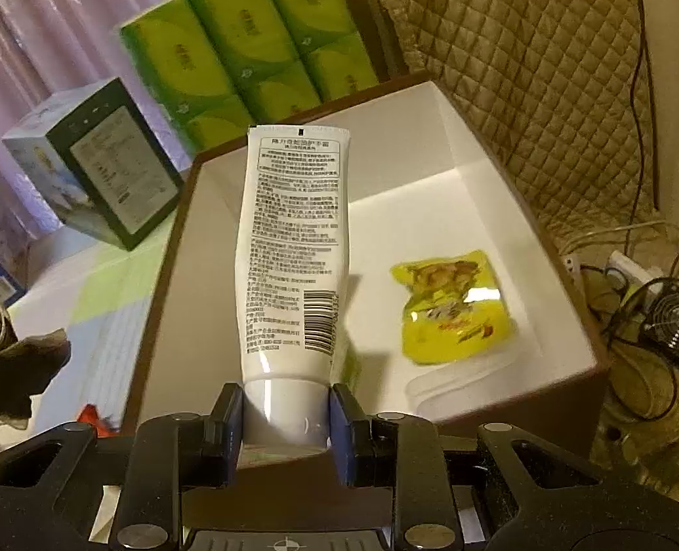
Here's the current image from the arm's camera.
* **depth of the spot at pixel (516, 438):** 3 in
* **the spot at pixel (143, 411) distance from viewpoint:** 10 in
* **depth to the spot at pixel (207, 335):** 15 in
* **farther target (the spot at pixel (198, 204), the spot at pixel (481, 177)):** The spot at pixel (198, 204)
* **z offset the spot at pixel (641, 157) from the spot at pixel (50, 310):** 4 in
